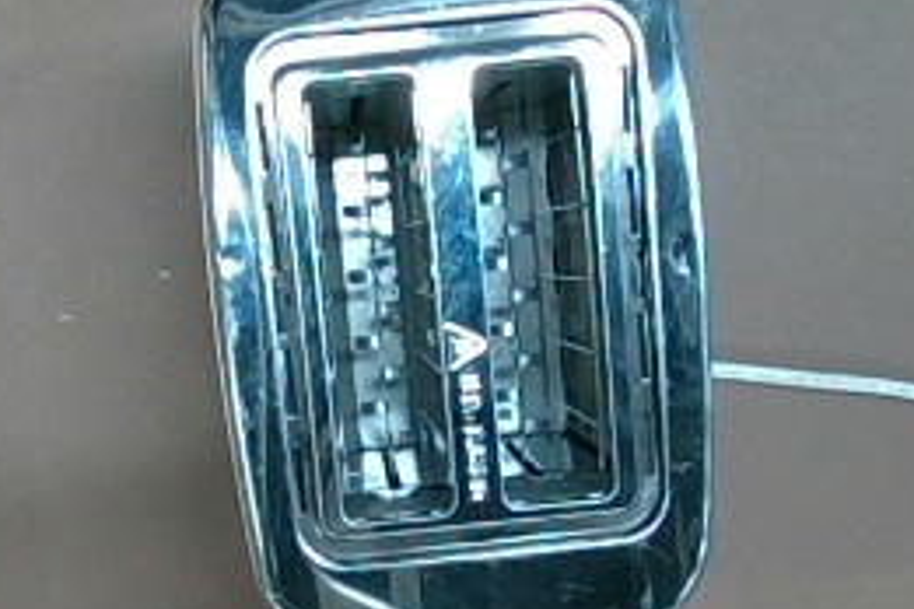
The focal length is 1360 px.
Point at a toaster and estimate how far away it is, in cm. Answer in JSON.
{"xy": [449, 376], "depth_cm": 43.8}
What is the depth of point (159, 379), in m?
0.609
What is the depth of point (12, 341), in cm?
60.5
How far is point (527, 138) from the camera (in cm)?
44.1
